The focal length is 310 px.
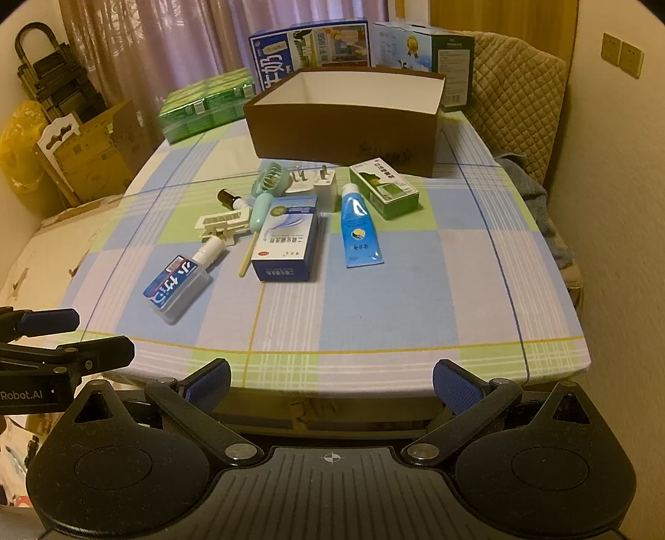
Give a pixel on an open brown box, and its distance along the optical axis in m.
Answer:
[345, 125], 0.449 m

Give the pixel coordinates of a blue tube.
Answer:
[358, 227]

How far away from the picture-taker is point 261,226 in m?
0.41

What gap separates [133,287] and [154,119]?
1742mm

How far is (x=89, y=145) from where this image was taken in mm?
943

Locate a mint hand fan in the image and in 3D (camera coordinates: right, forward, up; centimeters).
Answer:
[267,187], at (-9.6, 43.7, 14.8)

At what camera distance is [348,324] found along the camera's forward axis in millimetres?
333

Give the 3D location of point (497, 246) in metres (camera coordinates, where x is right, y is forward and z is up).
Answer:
(0.221, 0.372, 0.054)

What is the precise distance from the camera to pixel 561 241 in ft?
2.48

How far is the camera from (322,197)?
428 mm

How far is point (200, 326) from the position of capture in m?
0.35

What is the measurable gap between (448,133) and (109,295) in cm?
70.5

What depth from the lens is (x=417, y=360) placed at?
11.75 inches

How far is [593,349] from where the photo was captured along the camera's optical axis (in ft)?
2.33

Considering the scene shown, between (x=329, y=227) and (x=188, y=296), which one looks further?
(x=329, y=227)

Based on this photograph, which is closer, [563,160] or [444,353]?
[444,353]

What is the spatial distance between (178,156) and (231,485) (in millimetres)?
779

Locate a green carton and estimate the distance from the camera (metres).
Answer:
(382,188), 0.421 metres

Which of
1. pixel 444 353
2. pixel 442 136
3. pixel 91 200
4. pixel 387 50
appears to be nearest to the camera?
pixel 444 353

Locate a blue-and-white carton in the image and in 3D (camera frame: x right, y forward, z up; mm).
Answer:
[287,243], at (-52, 360, 51)

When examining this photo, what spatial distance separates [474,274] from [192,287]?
1.158ft

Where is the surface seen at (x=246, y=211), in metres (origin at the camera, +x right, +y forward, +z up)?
(-0.124, 0.431, 0.110)

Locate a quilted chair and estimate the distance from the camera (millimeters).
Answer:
[514,82], 645 millimeters
